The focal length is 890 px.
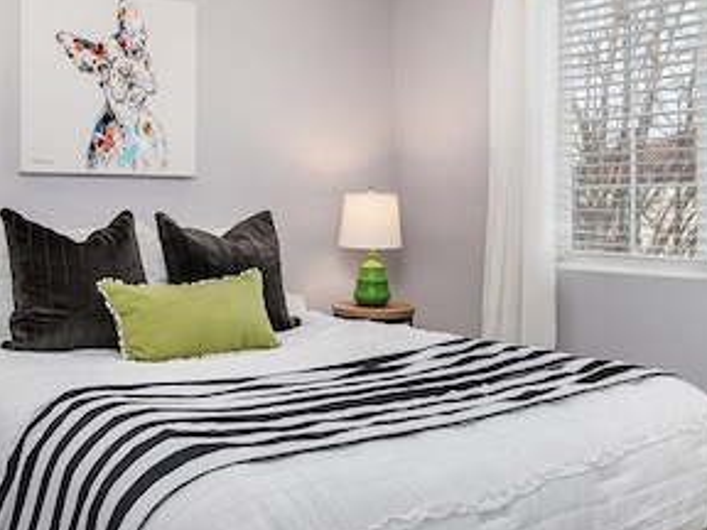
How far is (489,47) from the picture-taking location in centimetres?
405

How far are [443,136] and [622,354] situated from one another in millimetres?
1380

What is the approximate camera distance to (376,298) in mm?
4050

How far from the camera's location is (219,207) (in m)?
3.89

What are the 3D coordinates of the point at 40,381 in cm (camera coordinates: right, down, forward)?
(-82, 31, 227)

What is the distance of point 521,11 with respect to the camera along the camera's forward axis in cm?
380

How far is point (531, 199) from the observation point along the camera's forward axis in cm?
375

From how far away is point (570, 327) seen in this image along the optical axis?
3.76 metres

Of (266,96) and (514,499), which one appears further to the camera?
(266,96)

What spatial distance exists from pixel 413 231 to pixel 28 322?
216 centimetres

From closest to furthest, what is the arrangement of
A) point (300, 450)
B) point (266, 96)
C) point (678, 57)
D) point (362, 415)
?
1. point (300, 450)
2. point (362, 415)
3. point (678, 57)
4. point (266, 96)

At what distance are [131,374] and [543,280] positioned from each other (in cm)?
192

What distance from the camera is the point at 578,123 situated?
148 inches

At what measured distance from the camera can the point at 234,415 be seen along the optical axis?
6.20ft

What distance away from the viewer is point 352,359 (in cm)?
266

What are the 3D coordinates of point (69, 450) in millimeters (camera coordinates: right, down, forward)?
(-580, 379, 1777)

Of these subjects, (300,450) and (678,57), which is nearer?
(300,450)

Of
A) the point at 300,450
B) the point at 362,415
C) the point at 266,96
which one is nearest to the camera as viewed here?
the point at 300,450

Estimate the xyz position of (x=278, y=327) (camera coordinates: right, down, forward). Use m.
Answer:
(-0.28, 0.23, 3.29)

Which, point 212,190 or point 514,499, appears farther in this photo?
point 212,190

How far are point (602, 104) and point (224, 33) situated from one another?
1.63 m

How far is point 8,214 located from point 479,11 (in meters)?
2.29

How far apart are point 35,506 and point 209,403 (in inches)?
17.4
